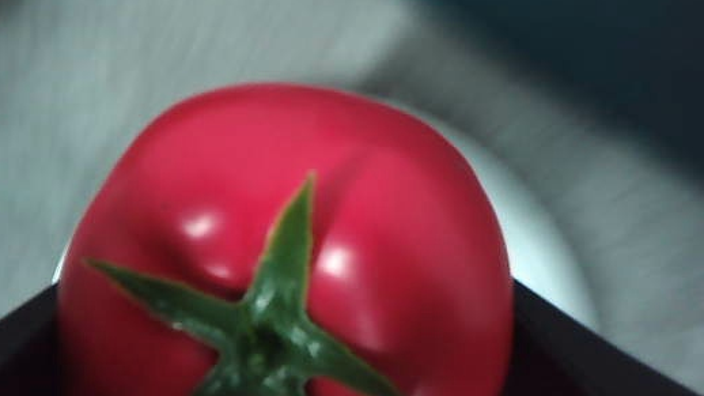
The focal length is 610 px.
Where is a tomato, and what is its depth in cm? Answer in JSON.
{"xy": [382, 353], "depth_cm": 7.5}
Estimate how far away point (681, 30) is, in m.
0.20
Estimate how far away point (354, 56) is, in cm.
21.9
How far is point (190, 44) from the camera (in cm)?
23.0
